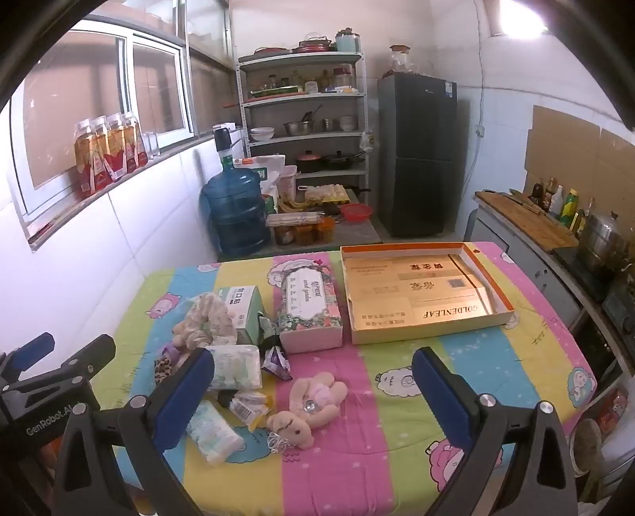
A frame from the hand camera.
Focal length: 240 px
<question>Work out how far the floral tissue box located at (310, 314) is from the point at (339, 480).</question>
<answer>about 222mm</answer>
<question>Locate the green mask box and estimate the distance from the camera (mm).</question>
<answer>(244, 312), 332mm</answer>
